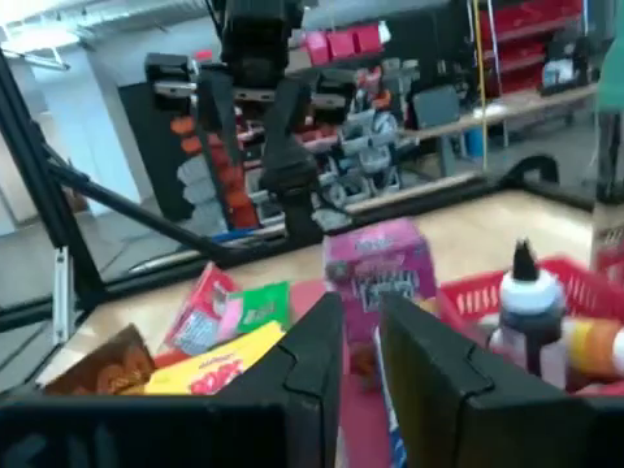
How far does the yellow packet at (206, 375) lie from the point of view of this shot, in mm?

164 mm

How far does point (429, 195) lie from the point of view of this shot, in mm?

715 mm

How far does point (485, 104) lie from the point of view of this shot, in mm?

2148 mm

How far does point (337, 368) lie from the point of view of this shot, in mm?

77 mm

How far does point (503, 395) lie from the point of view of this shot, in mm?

57 mm

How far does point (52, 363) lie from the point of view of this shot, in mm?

527 mm

